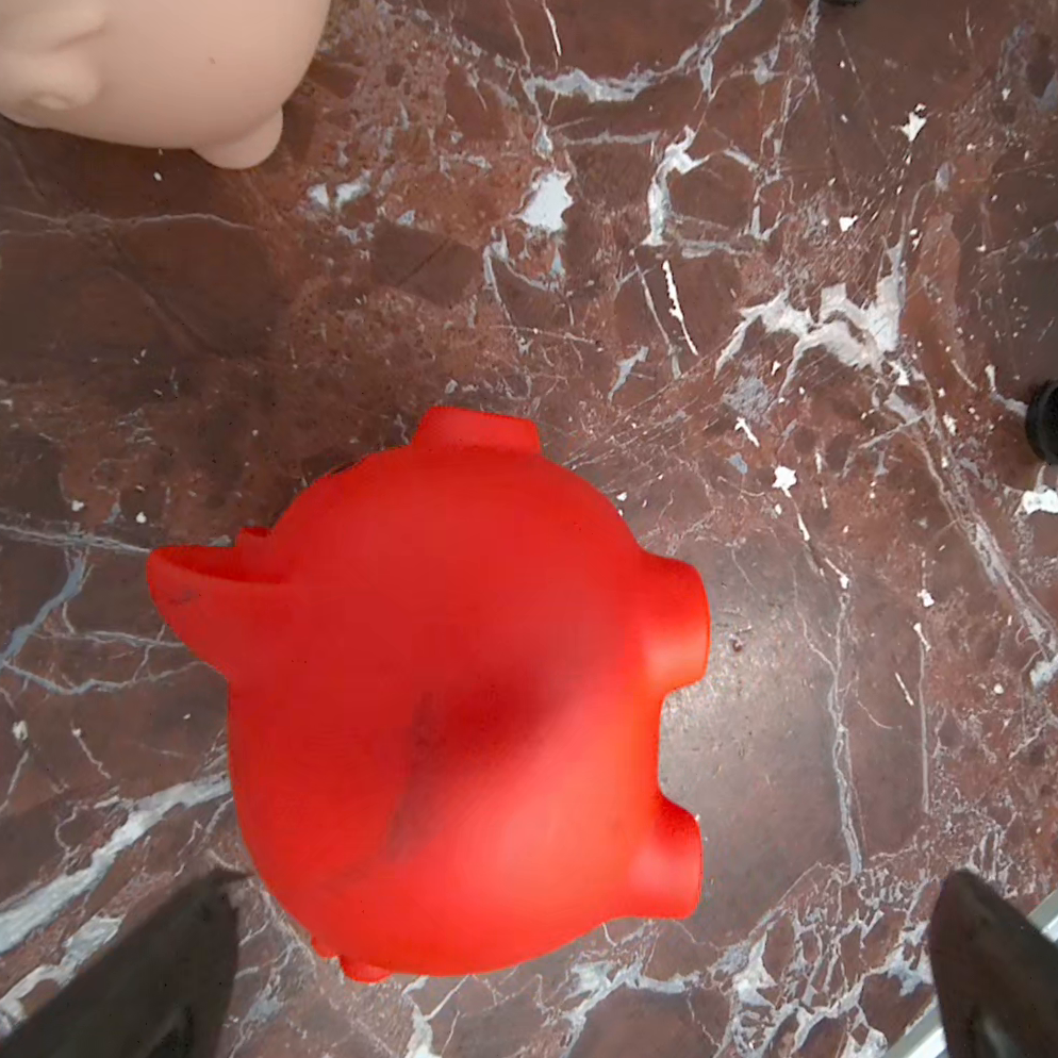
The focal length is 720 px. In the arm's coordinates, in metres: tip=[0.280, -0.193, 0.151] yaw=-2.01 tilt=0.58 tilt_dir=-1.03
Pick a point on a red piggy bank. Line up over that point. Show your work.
Red piggy bank: pixel (457, 692)
Spot straight below the gripper: (510, 810)
Gap right in the image ≈ -0.008 m
Gap up in the image ≈ 0.020 m
Image right, in the arm's axes = (cos(yaw), sin(yaw)) = (cos(-2.01), sin(-2.01)) = (-0.425, -0.905)
Image up, in the arm's axes = (-sin(yaw), cos(yaw)) = (0.905, -0.425)
Move = gap right * image right + gap up * image up = -0.008 * (-0.425, -0.905) + 0.020 * (0.905, -0.425) = (0.022, -0.001) m
New position = tip + move = (0.280, -0.193) + (0.022, -0.001) = (0.302, -0.194) m
Length of the move = sqrt(0.022^2 + (-0.001)^2) = 0.022 m
Lined up already (within 0.02 m)? 0.022 >= 0.02, so no
